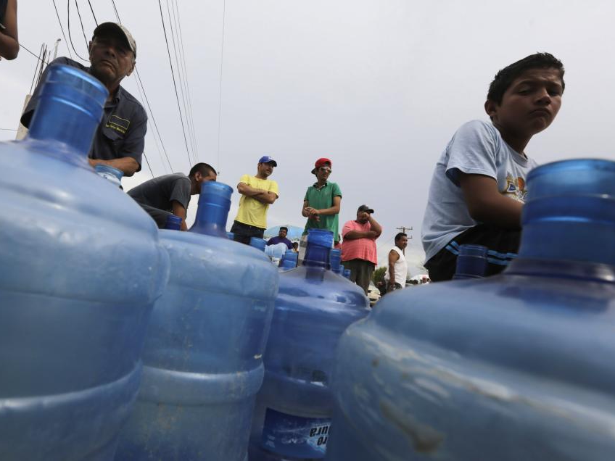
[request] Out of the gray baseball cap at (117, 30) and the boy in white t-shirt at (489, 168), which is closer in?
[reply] Going with the boy in white t-shirt.
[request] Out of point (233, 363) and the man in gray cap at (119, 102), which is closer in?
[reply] Going with point (233, 363).
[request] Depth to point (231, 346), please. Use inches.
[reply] Depth: 35.1 in.
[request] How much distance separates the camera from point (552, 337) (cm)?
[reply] I'd say 49.7 cm.
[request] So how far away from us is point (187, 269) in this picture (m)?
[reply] It's about 0.887 m away.
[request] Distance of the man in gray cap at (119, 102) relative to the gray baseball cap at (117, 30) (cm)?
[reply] Roughly 29.0 cm in a straight line.
